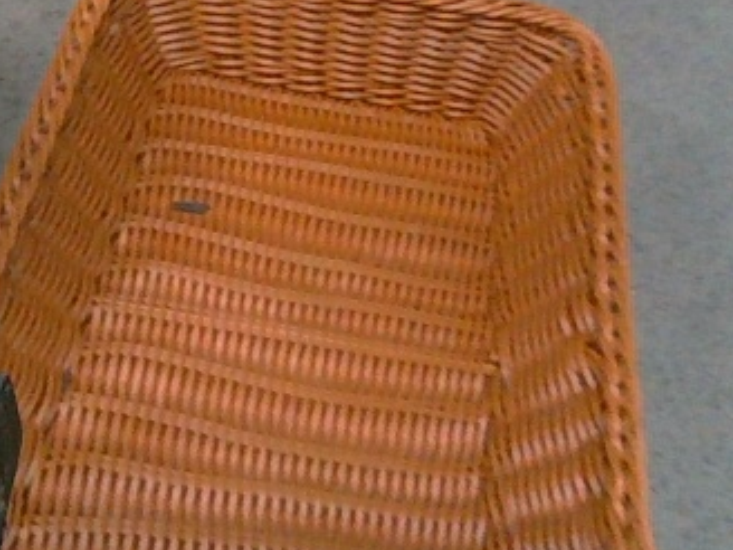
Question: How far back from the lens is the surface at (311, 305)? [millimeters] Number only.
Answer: 375

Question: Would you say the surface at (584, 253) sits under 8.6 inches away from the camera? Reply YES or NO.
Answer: NO

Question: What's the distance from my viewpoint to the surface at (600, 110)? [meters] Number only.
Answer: 0.390

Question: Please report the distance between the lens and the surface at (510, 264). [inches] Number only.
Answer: 15.6

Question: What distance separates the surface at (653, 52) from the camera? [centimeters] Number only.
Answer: 52.5

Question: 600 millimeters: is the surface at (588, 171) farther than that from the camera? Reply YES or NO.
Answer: NO

